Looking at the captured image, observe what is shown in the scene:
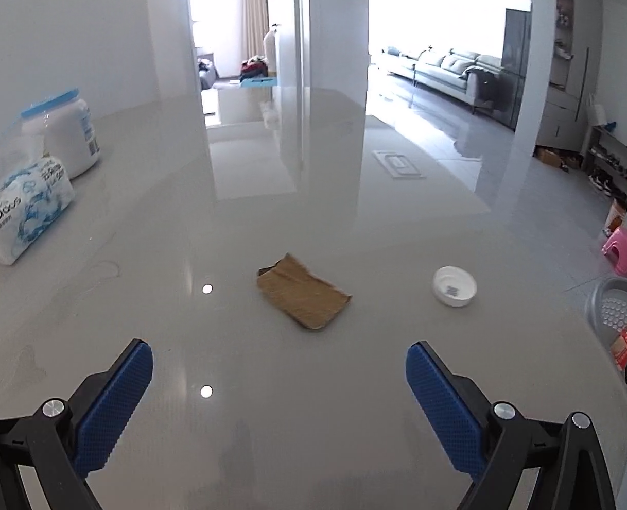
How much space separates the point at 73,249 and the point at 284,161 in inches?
12.50

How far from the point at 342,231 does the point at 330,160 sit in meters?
0.175

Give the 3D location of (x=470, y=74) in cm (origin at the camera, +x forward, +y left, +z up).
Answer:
(347.4, -225.1, 246.8)

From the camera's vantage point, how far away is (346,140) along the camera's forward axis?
531 millimetres

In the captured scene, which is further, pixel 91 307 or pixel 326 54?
pixel 326 54

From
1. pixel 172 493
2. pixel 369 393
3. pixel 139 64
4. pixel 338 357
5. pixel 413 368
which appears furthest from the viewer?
pixel 139 64

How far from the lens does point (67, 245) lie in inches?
11.65

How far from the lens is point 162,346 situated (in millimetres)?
212

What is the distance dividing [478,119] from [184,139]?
13.694ft

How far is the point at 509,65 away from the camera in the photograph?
303.4cm

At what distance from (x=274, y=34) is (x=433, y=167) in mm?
3175

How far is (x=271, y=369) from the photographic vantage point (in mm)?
205

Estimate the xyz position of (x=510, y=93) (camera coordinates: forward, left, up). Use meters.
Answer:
(3.188, -2.681, 2.100)

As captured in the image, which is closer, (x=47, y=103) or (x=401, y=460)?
(x=401, y=460)

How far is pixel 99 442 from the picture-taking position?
0.189ft

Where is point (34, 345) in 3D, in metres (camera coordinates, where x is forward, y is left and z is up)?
(0.190, 0.245, -0.083)

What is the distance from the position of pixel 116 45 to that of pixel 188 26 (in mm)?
502

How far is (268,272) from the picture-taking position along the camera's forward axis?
266 millimetres

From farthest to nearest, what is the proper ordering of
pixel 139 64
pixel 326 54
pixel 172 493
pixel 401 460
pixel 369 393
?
1. pixel 326 54
2. pixel 139 64
3. pixel 369 393
4. pixel 401 460
5. pixel 172 493

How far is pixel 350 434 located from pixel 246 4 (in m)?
6.042

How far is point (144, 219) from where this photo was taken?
0.337 m

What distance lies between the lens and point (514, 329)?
233 millimetres
